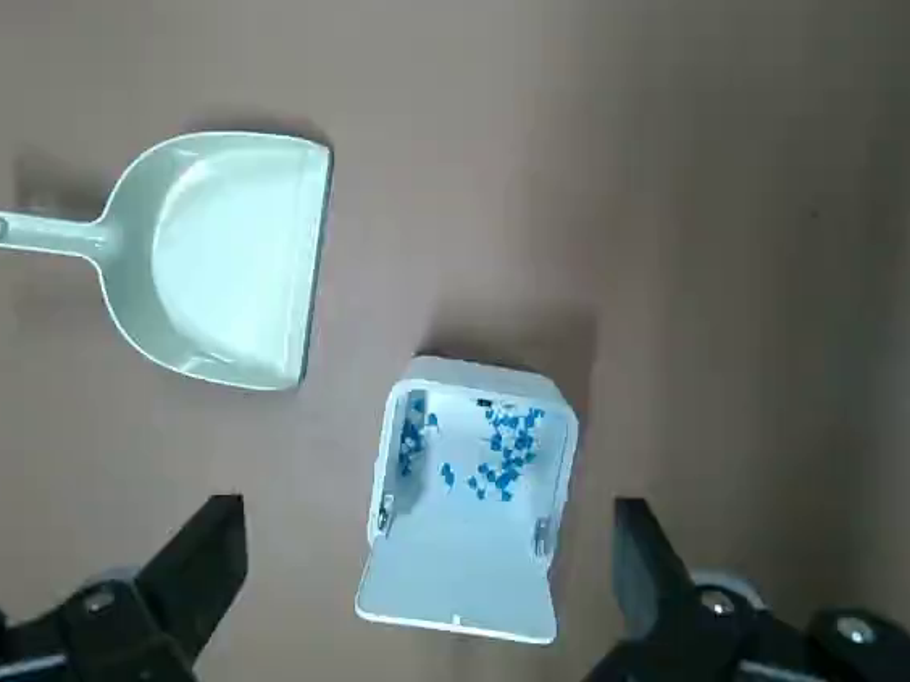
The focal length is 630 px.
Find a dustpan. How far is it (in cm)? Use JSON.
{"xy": [228, 263], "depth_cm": 58.6}
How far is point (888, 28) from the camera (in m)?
0.553
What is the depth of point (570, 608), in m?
0.624
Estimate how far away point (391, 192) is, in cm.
57.6
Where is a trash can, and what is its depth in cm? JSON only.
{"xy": [473, 499], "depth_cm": 60.6}
